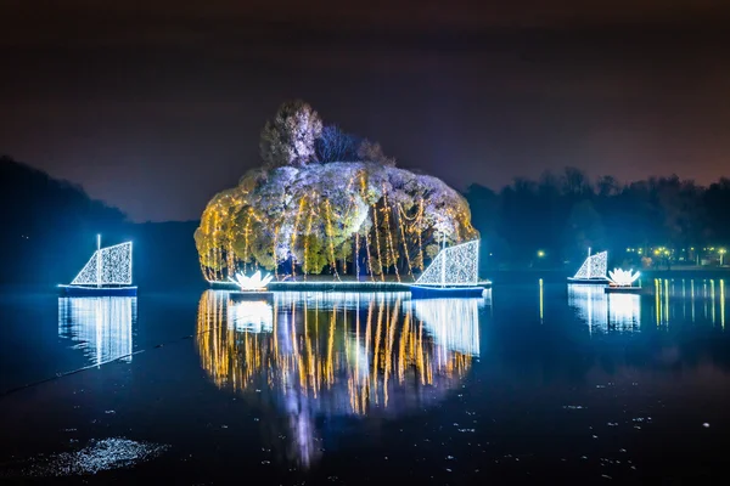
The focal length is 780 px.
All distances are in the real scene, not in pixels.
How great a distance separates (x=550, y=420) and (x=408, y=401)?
1741mm

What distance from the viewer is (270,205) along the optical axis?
135ft

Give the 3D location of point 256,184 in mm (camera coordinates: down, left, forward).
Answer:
(-3215, 5933, 42281)

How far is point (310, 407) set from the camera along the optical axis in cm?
894

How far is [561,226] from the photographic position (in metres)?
78.9

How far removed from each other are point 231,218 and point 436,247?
36.9ft

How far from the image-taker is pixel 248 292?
31453 millimetres

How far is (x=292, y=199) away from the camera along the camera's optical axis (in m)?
40.7

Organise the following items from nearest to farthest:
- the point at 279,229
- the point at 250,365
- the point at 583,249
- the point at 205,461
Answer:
the point at 205,461, the point at 250,365, the point at 279,229, the point at 583,249

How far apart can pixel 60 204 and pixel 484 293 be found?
106ft

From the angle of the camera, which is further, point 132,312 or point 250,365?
point 132,312

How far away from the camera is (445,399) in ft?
31.1

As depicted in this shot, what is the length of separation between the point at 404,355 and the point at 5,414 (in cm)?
660

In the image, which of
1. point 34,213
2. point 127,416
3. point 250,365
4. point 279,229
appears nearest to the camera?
point 127,416

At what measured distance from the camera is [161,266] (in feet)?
234

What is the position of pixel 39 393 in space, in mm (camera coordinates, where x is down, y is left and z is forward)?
(1948, 4220, 10062)

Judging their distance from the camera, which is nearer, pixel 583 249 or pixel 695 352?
pixel 695 352

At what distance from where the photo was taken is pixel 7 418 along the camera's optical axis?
852cm

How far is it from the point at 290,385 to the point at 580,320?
41.1 feet

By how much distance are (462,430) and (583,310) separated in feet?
57.9

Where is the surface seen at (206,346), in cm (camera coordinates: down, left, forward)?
(199, 304, 1486)

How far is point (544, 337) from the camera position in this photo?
16656 millimetres
